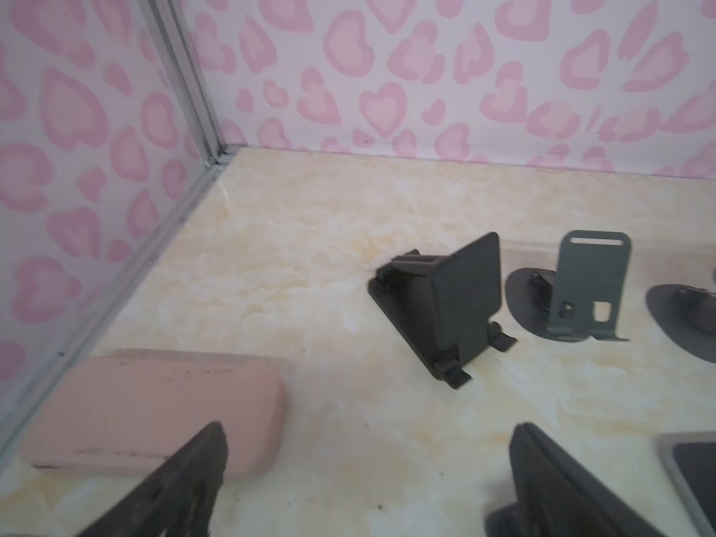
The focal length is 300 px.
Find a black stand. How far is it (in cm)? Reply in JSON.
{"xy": [452, 298], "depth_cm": 21.2}
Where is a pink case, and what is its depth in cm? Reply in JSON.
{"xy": [154, 408], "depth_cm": 20.8}
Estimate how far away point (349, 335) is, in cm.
27.8
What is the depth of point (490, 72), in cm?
41.3
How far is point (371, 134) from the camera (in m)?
0.492
